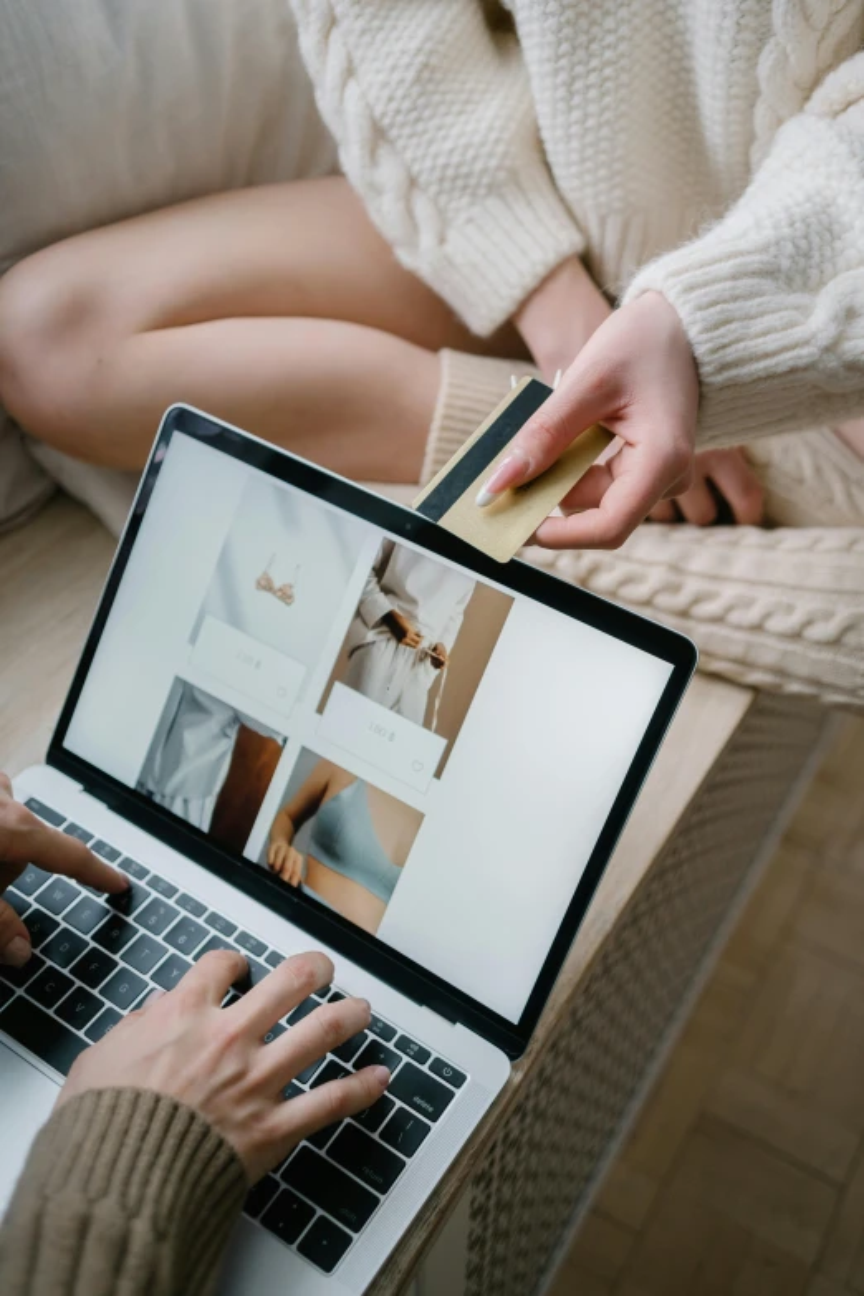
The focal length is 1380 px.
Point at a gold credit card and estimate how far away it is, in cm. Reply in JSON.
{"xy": [515, 502], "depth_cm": 67.6}
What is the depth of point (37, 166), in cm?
91.1
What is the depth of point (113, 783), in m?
0.79
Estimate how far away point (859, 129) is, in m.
0.80
